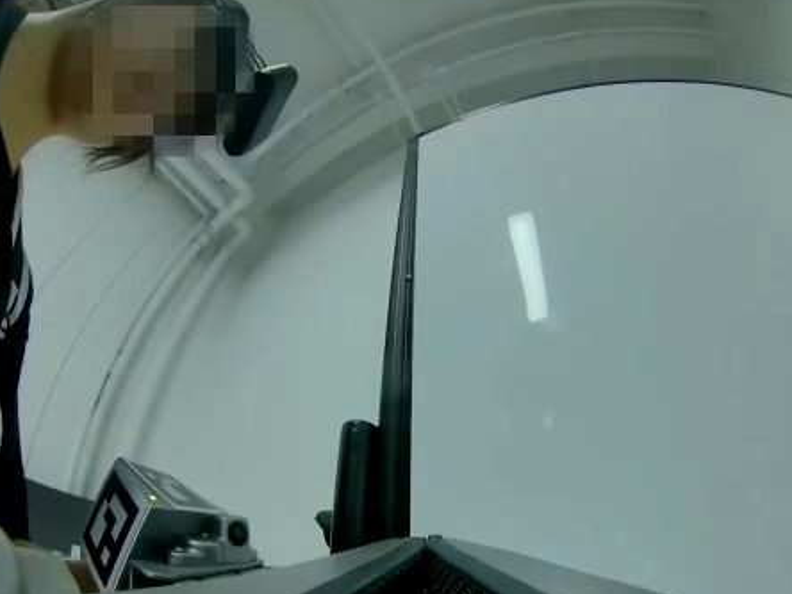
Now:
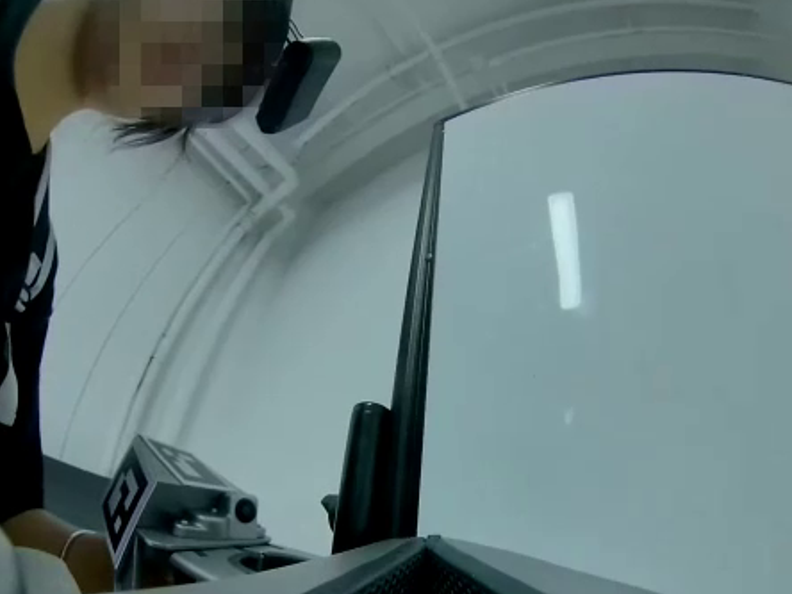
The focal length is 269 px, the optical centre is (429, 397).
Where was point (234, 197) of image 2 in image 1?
[192, 212]
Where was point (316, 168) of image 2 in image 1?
[272, 182]
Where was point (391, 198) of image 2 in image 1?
[346, 210]
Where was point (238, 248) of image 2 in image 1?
[194, 263]
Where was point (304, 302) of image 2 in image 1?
[255, 316]
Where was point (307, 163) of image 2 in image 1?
[264, 177]
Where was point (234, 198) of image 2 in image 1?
[192, 214]
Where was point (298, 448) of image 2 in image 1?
[243, 460]
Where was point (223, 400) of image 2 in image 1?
[180, 415]
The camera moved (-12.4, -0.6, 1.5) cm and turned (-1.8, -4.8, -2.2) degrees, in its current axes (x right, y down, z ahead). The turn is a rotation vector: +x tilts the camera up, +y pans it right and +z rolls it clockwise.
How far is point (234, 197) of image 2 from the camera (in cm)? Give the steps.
Match in image 1: (192, 212)
Lens distortion: too large to triangulate
Depth ≈ 117.0 cm
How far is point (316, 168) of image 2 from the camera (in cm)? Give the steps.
Match in image 1: (272, 182)
Lens distortion: too large to triangulate
Depth ≈ 144.9 cm
